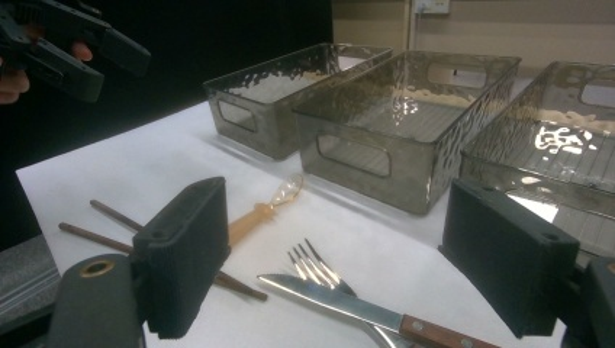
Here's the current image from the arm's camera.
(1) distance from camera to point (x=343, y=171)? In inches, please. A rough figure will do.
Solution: It's about 13 in away.
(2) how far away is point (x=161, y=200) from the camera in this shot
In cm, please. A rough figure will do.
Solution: It's 35 cm away.
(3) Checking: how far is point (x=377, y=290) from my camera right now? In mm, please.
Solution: The camera is 227 mm from point (x=377, y=290).
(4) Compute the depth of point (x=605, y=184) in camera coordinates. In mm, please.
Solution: Roughly 292 mm from the viewpoint.
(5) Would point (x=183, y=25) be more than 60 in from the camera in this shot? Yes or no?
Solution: No
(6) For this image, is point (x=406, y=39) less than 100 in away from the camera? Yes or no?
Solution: Yes
